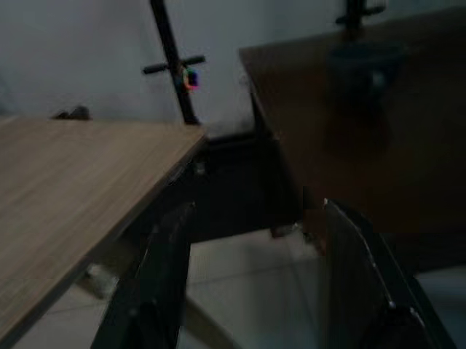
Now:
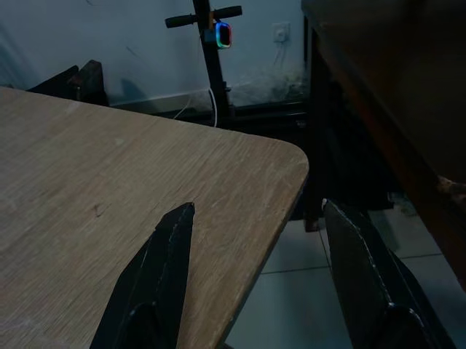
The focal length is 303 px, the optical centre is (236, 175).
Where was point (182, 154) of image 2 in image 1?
[129, 139]
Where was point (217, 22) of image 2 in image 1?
[184, 68]
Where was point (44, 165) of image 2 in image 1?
[49, 153]
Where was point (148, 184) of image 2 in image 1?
[108, 153]
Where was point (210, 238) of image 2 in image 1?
[136, 168]
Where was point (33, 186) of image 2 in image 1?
[43, 162]
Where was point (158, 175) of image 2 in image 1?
[115, 149]
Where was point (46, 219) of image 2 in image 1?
[51, 173]
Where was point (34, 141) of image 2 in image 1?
[41, 143]
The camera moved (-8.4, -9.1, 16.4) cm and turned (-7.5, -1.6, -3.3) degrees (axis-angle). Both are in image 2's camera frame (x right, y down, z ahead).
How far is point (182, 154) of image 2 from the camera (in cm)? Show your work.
Same point in image 1: (129, 139)
Lens distortion: small
Without the rotation = (129, 139) rotated by (7.5, 1.6, 3.3) degrees = (139, 92)
Parallax in y = 92 - 154 = -62 px
Pixels from centre = 92 - 175 = -83 px
Depth = (focal length · move down - pixels from centre · move ahead) / parallax = (303 · (-9.1) - (-83) · 16.4) / (-62) = (-2757.3 - (-1361.2)) / (-62) = -1396.1 / (-62) = 22.5 cm
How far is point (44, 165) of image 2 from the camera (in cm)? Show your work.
Same point in image 1: (49, 153)
Lens distortion: small
Without the rotation = (49, 153) rotated by (7.5, 1.6, 3.3) degrees = (60, 103)
Parallax in y = 103 - 165 = -62 px
Pixels from centre = 103 - 175 = -72 px
Depth = (focal length · move down - pixels from centre · move ahead) / parallax = (303 · (-9.1) - (-72) · 16.4) / (-62) = (-2757.3 - (-1180.8)) / (-62) = -1576.5 / (-62) = 25.4 cm
